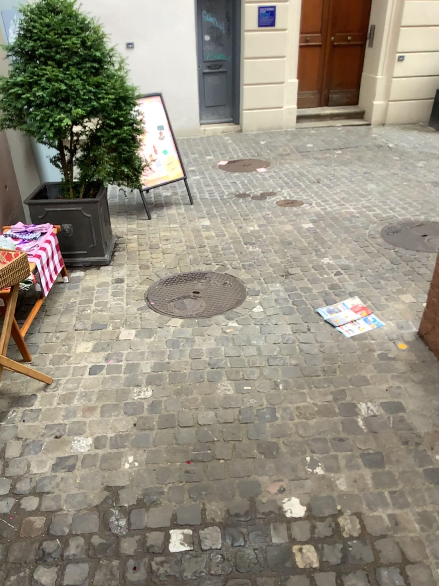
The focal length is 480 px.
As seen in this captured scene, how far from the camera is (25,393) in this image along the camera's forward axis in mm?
2508

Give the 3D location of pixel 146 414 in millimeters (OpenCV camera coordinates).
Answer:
(-353, 624, 2369)

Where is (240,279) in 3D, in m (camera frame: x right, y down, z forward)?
(0.16, -0.05, 3.60)

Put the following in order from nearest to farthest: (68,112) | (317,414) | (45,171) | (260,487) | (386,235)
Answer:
(260,487) → (317,414) → (68,112) → (386,235) → (45,171)

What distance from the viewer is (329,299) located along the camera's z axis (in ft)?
10.7

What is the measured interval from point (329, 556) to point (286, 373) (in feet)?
3.30

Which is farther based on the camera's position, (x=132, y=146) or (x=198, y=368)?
(x=132, y=146)

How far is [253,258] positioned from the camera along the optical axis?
12.8 ft

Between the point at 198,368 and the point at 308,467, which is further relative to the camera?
the point at 198,368

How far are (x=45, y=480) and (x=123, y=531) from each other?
43cm

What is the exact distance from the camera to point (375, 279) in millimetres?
3508

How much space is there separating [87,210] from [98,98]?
2.68 ft

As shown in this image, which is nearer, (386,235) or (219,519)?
(219,519)

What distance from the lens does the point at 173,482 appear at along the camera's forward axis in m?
2.02

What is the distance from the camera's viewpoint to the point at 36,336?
298 centimetres

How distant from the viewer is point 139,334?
297 cm

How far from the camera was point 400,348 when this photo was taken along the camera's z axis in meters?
2.76

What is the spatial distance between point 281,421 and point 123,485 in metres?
0.78

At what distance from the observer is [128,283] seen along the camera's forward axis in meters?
3.58

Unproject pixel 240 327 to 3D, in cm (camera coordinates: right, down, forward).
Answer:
(13, 25, 301)

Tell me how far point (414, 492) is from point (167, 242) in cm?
290

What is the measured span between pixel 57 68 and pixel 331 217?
271cm

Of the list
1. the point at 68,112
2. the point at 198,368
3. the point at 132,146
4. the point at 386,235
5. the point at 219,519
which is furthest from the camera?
the point at 386,235
